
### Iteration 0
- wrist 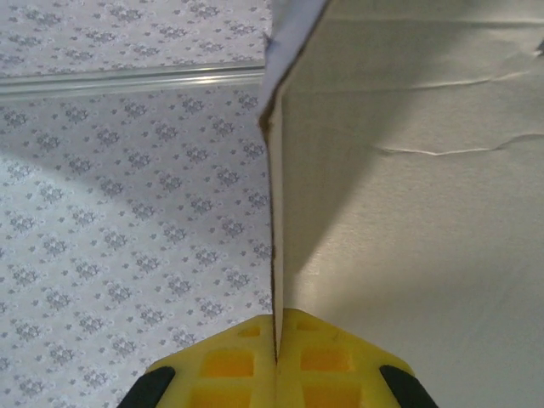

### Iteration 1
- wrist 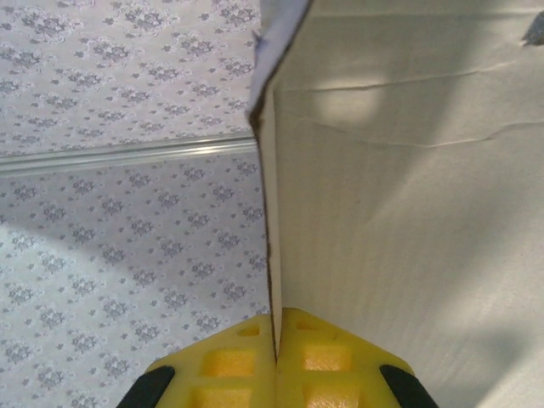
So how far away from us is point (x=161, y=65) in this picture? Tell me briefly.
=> Point (x=161, y=65) sits about 55.0 cm away.
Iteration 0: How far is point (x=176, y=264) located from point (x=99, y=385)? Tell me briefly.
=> Close to 30.1 cm.
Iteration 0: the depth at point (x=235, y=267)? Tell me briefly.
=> Depth: 74.6 cm.
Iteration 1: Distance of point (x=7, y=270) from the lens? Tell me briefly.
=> 72.4 cm from the camera.
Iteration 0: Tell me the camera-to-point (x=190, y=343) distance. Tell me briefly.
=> Looks like 72.5 cm.
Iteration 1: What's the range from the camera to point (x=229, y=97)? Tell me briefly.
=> I'd estimate 66.8 cm.
